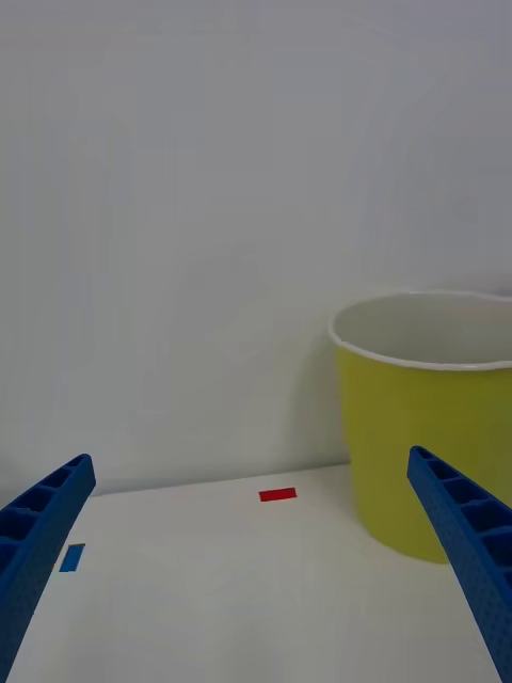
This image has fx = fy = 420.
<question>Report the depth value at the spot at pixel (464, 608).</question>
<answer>It's about 37.0 centimetres away.</answer>
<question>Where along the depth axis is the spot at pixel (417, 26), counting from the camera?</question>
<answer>Its depth is about 39.9 centimetres.</answer>
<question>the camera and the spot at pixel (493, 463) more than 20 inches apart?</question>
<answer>no</answer>
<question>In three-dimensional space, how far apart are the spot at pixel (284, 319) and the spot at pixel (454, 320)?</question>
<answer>roughly 19.4 centimetres</answer>
